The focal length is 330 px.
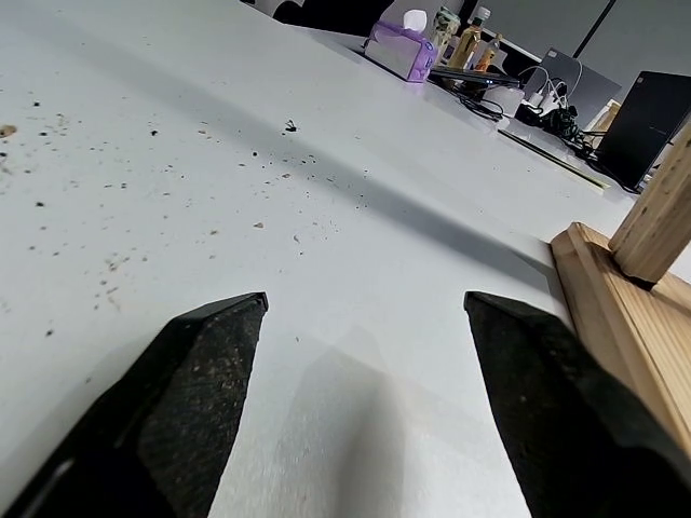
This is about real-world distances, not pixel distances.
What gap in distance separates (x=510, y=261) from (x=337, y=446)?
0.540 feet

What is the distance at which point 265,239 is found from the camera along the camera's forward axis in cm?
13.5

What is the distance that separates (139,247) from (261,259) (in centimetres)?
3.9

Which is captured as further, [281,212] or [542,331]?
[281,212]

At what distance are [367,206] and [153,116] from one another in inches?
4.64

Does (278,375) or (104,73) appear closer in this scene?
(278,375)

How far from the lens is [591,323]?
0.170 m

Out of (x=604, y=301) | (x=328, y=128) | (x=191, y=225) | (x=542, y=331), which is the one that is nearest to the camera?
(x=542, y=331)

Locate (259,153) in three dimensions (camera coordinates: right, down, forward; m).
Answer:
(-0.054, -0.070, 0.180)

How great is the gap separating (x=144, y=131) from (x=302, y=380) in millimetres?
141

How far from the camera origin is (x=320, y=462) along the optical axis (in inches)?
3.31

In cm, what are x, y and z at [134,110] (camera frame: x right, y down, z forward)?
(-11.0, -8.4, 16.2)

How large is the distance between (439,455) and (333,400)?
36 mm

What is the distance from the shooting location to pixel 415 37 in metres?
0.535

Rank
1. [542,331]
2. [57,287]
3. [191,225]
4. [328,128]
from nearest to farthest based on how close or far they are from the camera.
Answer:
1. [542,331]
2. [57,287]
3. [191,225]
4. [328,128]

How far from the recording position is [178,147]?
0.511ft

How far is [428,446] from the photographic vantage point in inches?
3.86

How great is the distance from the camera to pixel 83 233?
0.338 ft

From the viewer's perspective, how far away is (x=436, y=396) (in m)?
0.112

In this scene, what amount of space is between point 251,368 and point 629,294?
19.4 centimetres

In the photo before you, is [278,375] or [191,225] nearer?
[278,375]

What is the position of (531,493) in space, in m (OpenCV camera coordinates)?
(0.035, 0.043, 0.066)

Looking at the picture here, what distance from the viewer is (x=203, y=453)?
0.065 meters
